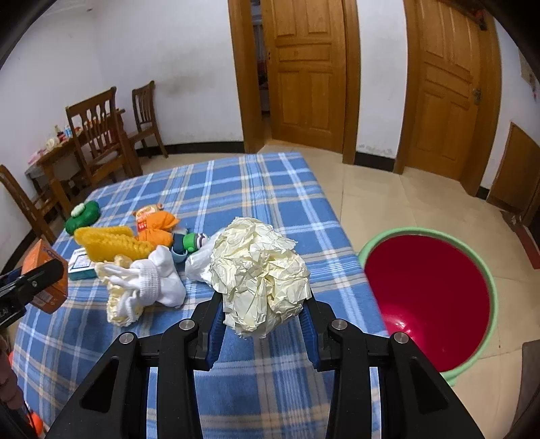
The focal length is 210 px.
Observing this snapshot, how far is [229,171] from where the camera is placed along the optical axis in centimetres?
38.3

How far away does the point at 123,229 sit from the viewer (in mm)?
216

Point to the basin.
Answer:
(486,270)

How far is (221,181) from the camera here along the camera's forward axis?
35.9cm

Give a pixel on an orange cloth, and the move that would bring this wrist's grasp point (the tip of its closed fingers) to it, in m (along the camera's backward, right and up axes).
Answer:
[159, 226], offset (-0.101, -0.130, 0.042)

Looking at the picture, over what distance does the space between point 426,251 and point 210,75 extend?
75.43 inches

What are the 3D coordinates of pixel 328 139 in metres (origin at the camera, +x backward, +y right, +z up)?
(-1.698, 0.573, 0.825)

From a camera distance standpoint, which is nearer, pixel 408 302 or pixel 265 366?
pixel 265 366

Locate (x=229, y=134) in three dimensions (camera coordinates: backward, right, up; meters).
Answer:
(-1.765, -0.333, 0.894)

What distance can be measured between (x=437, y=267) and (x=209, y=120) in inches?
78.37

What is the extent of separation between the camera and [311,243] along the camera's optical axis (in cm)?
23.2

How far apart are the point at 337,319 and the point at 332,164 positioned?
167.6 centimetres

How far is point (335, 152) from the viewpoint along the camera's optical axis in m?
1.743

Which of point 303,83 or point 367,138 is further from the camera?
point 303,83

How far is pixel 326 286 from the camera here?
0.190 m

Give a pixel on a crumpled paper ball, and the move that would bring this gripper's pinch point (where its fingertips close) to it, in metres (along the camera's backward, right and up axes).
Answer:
(260, 270), offset (0.036, -0.003, 0.019)

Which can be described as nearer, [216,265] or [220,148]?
[216,265]

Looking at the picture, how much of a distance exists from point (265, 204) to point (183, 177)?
8.10 inches

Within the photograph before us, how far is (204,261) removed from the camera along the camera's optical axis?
0.192m

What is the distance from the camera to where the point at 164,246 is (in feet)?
0.637
